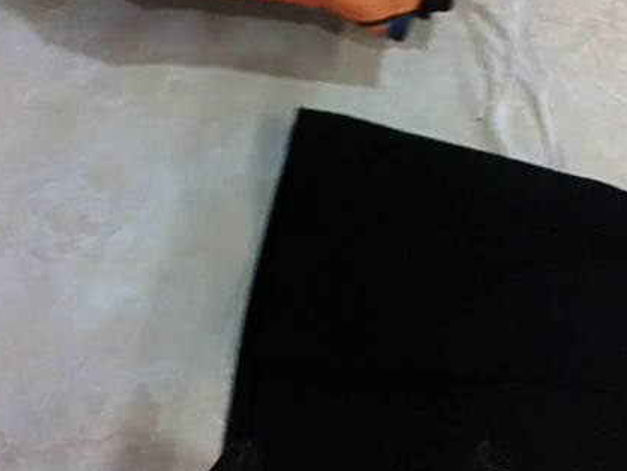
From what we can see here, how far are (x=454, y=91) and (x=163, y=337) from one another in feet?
0.54

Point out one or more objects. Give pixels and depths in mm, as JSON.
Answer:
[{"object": "large plain black garment", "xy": [561, 348], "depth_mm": 183}]

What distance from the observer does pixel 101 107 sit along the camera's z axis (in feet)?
0.66

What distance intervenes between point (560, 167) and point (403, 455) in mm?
148

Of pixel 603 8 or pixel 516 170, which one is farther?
pixel 603 8

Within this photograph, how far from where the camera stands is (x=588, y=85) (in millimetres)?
240

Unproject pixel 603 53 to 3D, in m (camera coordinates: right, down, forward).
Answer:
(0.168, -0.105, 0.251)

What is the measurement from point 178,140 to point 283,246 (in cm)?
6.2

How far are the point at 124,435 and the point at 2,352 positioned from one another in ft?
0.18

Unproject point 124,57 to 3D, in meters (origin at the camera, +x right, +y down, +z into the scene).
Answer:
(-0.086, -0.078, 0.210)

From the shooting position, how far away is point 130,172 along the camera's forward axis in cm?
19.3

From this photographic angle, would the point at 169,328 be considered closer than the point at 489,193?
Yes

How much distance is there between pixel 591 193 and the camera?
20.2cm

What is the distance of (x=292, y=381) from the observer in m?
0.17

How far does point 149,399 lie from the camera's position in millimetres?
166

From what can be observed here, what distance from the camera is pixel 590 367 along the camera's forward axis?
182 mm

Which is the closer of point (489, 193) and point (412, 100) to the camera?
point (489, 193)

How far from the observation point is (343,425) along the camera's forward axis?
0.547 ft
